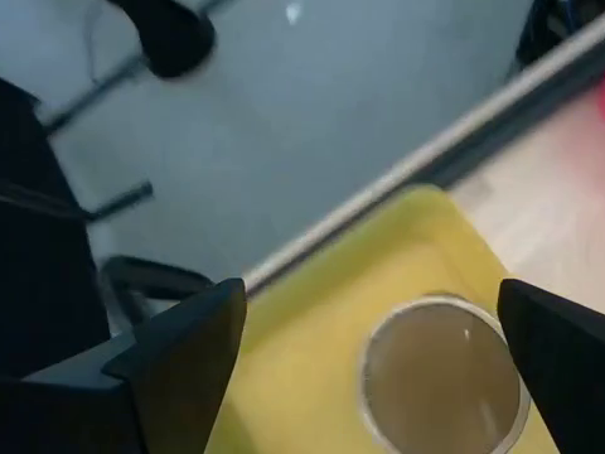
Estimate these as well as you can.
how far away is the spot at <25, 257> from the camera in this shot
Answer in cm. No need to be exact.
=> Roughly 108 cm from the viewpoint.
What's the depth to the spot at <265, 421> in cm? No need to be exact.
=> I'd estimate 26 cm.
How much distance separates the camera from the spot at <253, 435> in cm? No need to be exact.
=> It's roughly 26 cm from the lens.
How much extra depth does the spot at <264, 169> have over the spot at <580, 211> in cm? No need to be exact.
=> Around 101 cm, I think.
